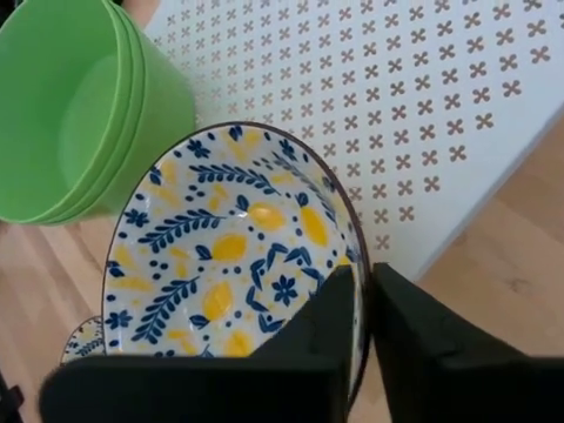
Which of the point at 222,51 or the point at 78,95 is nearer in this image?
the point at 222,51

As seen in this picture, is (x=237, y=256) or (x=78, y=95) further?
(x=78, y=95)

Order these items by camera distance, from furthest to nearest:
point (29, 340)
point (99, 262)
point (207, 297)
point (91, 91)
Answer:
point (29, 340) > point (99, 262) > point (91, 91) > point (207, 297)

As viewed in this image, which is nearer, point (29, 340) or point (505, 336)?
point (505, 336)

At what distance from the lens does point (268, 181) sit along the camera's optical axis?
0.15m

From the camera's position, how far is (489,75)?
0.476 ft

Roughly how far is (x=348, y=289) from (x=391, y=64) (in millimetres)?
125

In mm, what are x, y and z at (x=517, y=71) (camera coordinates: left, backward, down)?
(-92, -140, -55)

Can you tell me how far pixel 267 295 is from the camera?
0.506 ft

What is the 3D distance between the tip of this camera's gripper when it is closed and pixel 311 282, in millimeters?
38

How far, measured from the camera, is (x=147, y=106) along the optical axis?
0.17 metres

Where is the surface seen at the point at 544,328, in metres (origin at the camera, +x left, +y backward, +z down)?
(-0.181, -0.243, 0.081)

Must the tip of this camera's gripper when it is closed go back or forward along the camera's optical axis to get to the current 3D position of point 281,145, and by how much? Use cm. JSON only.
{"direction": "forward", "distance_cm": 2.2}

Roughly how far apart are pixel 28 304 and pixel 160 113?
506 mm

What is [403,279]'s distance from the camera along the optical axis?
0.09 metres

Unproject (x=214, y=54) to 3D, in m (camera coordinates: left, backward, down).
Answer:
(0.038, -0.222, -0.089)

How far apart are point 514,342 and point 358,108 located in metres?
0.21

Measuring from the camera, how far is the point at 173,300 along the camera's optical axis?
0.536 ft

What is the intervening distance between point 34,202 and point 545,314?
1.060ft

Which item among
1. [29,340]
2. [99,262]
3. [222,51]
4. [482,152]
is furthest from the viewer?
[29,340]

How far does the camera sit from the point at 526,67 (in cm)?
13.8

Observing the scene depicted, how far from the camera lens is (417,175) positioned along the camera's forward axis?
0.509 feet

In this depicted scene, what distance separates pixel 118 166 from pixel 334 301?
5.01 inches

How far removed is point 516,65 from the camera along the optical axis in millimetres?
140

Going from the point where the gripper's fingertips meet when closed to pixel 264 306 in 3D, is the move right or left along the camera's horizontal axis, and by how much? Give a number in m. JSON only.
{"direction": "left", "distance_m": 0.029}

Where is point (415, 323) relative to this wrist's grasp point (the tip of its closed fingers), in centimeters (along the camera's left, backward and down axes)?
(-0.2, 4.1, 0.1)

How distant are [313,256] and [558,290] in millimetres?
205
